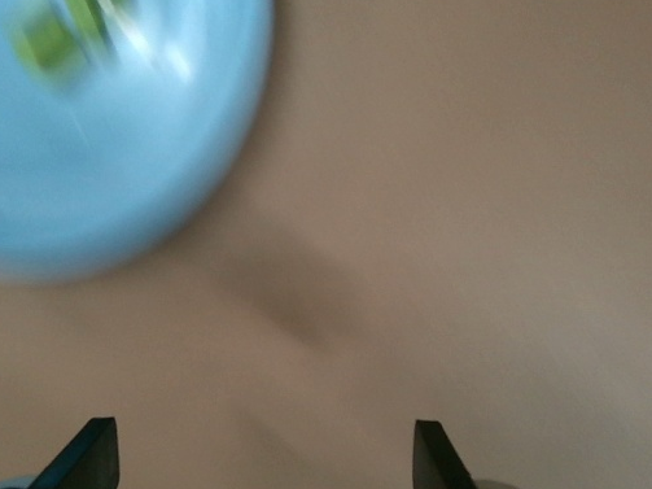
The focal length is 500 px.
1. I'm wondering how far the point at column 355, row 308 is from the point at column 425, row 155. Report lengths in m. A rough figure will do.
About 0.07 m
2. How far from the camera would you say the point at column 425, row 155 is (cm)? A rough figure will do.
About 21 cm
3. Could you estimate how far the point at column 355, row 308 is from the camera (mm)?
About 214 mm
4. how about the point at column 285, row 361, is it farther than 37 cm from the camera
No
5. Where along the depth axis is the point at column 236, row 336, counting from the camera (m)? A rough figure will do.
About 0.22 m
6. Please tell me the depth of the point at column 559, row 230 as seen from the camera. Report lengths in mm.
About 211 mm
